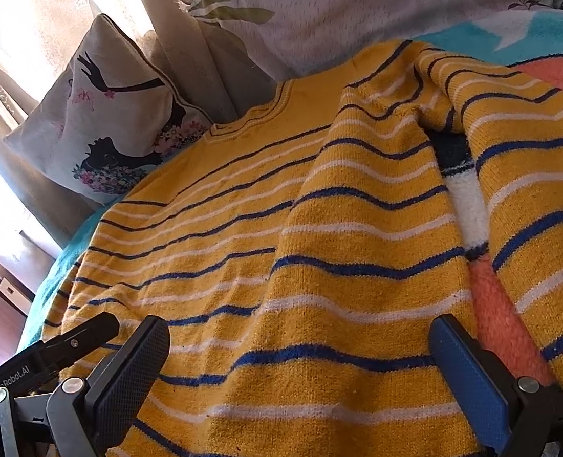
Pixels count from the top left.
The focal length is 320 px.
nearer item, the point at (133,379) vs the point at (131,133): The point at (133,379).
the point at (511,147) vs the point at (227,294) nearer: The point at (511,147).
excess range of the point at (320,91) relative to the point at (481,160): 186 mm.
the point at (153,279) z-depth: 243 mm.
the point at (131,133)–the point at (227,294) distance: 359 mm.
